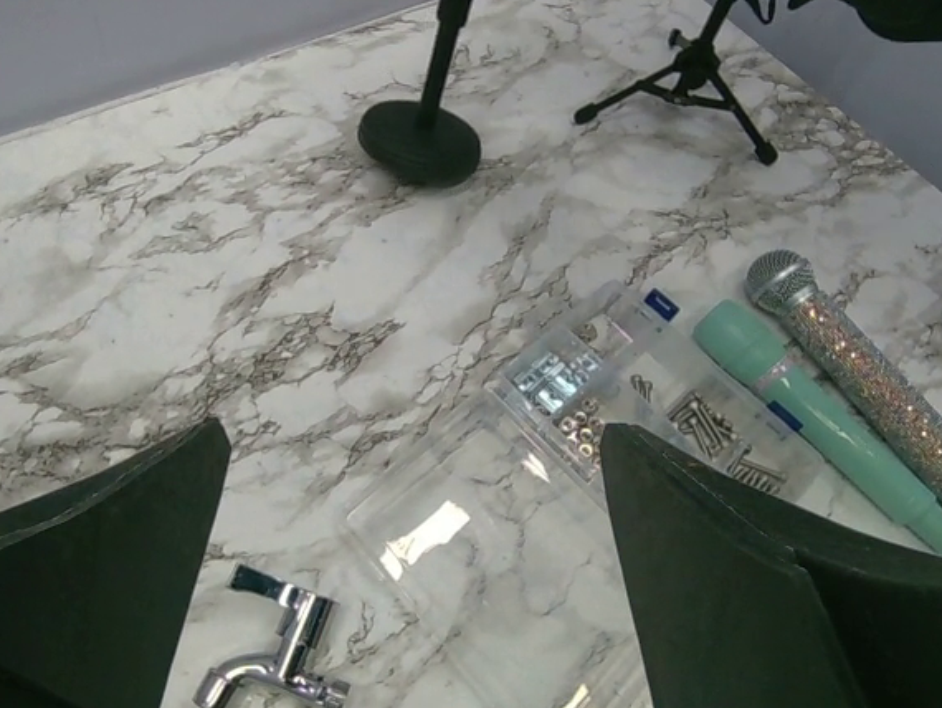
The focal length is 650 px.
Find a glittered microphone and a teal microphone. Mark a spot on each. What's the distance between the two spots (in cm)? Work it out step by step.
Glittered microphone: at (780, 282), depth ≈ 51.0 cm
Teal microphone: at (732, 334), depth ≈ 48.7 cm
Difference in the image plane ≈ 6.5 cm
Depth difference = 51.0 − 48.7 = 2.3 cm
Distance = √(difference in the image plane² + depth difference²) = √(6.5² + 2.3²) = 6.9 cm
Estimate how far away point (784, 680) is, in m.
0.072
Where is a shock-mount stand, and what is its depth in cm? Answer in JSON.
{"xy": [696, 63], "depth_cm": 60.4}
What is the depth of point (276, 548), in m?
0.414
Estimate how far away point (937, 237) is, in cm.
61.6
